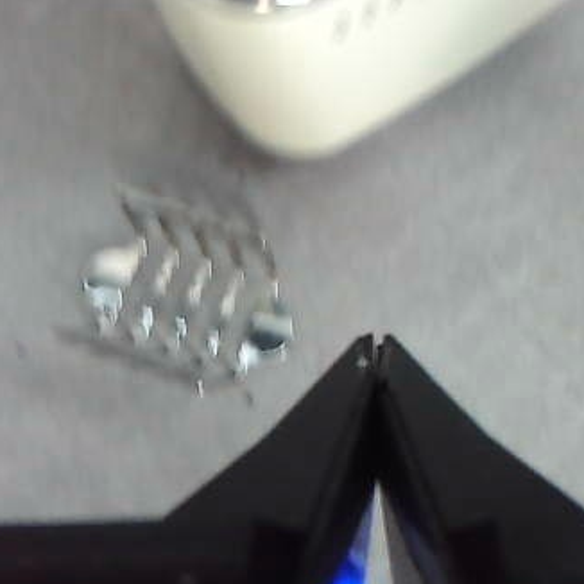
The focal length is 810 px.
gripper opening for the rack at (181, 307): 118 mm.
